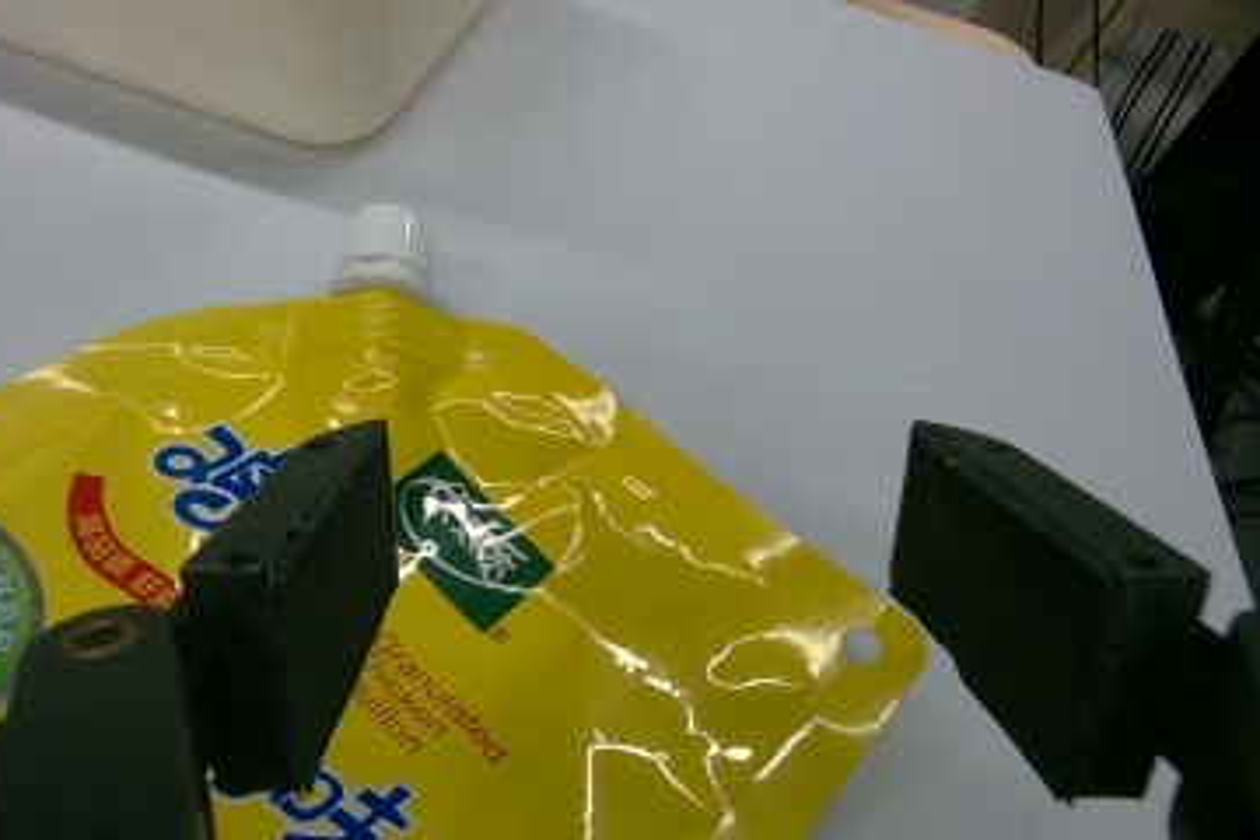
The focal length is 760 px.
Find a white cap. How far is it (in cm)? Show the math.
Pixel: (386, 243)
Opposite edges: (344, 246), (431, 254)
Apparent size = sqrt((431 - 344)^2 + (254 - 246)^2) = 87 px
Physical size: about 1.8 cm
Depth = focal length * physical size / apparent size = 760 * 1.8 / 87 = 15.7 cm
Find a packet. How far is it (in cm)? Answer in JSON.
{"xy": [621, 691], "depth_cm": 13.1}
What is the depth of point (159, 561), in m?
0.128
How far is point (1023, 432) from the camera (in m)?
0.194
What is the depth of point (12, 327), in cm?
15.9
